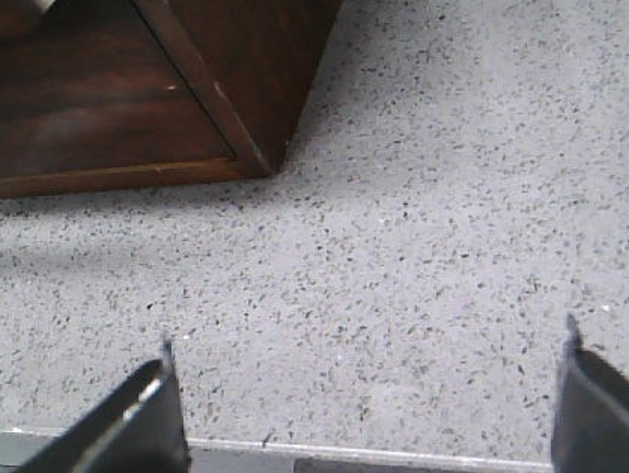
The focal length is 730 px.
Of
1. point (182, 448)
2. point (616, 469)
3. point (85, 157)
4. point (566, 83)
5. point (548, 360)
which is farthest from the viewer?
point (85, 157)

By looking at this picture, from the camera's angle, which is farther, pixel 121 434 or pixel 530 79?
pixel 530 79

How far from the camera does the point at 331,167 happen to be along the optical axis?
1.051ft

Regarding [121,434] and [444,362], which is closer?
[121,434]

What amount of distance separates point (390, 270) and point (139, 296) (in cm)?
11.2

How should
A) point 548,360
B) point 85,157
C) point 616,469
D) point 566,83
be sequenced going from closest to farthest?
point 616,469 < point 548,360 < point 566,83 < point 85,157

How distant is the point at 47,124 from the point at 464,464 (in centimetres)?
22.9

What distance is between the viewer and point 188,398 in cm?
27.7

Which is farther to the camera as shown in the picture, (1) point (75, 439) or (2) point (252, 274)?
(2) point (252, 274)

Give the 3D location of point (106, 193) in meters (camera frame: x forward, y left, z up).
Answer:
(0.372, 0.102, 0.021)

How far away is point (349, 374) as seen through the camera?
255mm

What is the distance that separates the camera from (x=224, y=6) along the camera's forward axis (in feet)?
0.960

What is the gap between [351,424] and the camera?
0.798 ft

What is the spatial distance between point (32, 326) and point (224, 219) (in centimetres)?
9.6

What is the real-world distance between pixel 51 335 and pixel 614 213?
0.234 metres

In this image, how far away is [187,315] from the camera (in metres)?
0.302

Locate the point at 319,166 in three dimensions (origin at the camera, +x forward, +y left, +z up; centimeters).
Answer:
(32.4, -0.2, 3.1)

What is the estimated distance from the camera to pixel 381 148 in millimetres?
316

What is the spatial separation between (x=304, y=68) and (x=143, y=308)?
0.440 ft

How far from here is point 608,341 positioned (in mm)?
224

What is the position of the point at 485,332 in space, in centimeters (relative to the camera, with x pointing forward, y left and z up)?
(24.3, -5.7, -3.2)

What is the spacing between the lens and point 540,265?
0.820ft

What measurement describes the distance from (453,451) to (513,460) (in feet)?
0.060
